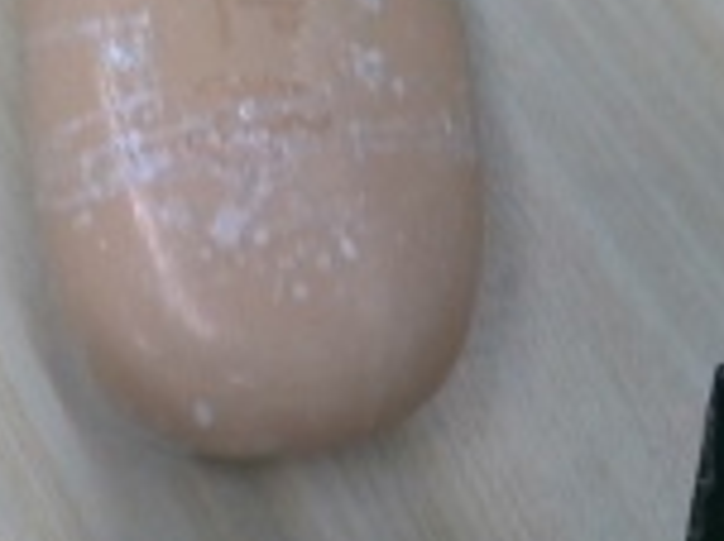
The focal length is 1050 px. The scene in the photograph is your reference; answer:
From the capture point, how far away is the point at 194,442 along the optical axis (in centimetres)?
12.8

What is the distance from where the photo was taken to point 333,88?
5.01 inches

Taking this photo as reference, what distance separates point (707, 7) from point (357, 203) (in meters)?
0.073

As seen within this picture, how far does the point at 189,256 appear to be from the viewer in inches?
4.78

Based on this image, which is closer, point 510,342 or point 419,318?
point 419,318

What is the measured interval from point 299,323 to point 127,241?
23 millimetres

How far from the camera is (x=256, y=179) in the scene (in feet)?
0.405

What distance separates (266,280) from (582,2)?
0.073 m

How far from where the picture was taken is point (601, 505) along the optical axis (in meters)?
0.148

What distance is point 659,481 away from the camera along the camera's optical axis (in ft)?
0.491

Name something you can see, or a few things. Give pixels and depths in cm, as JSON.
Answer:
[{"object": "soap", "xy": [251, 107], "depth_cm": 12.5}]

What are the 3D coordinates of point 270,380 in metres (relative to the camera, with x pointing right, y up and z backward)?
(-0.011, -0.013, -0.122)

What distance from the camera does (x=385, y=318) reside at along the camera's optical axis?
12.5 centimetres

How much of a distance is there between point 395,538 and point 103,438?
43 millimetres

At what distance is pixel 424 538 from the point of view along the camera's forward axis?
144mm

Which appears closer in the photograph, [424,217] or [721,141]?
[424,217]

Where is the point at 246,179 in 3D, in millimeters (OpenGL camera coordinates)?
(-14, 11, -123)
